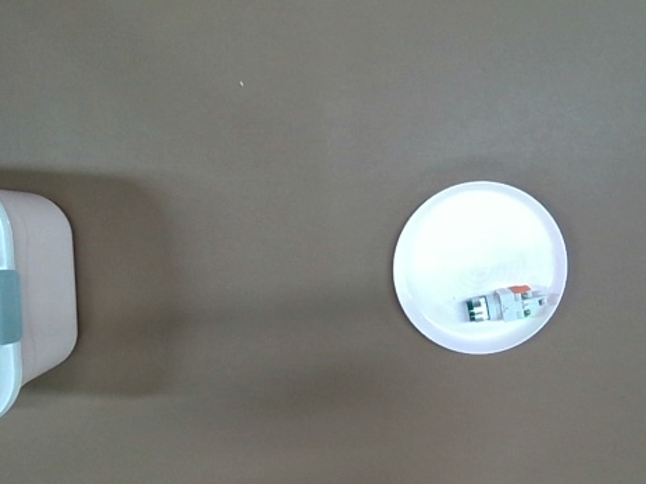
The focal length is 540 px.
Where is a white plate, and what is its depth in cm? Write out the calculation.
Pixel: (478, 238)
Opposite edges: (419, 329), (541, 206)
Size in the image = sqrt((541 - 419)^2 + (329 - 206)^2) = 173 px
Real size: about 18.5 cm
Depth = focal length * real size / size in the image = 540 * 18.5 / 173 = 57.7 cm
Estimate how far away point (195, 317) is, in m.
0.61
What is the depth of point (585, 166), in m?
0.57
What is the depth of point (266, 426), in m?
0.63
